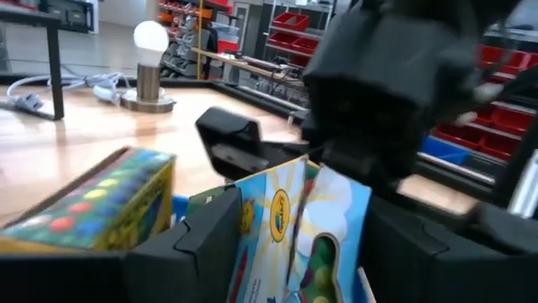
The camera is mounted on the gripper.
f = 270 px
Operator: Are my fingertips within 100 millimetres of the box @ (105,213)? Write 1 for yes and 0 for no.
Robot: 1
